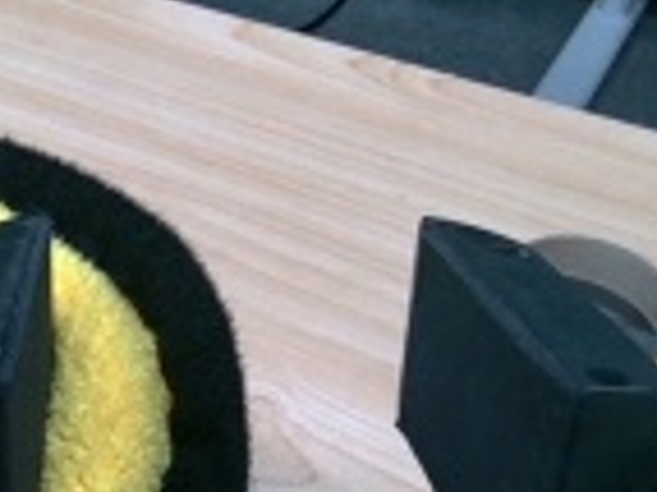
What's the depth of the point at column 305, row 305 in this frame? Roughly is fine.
around 28 centimetres
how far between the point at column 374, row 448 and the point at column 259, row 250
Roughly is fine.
around 7 centimetres
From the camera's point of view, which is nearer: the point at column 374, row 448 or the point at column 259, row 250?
the point at column 374, row 448
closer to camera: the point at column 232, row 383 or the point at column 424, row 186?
the point at column 232, row 383
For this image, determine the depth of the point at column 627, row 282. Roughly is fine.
around 30 centimetres
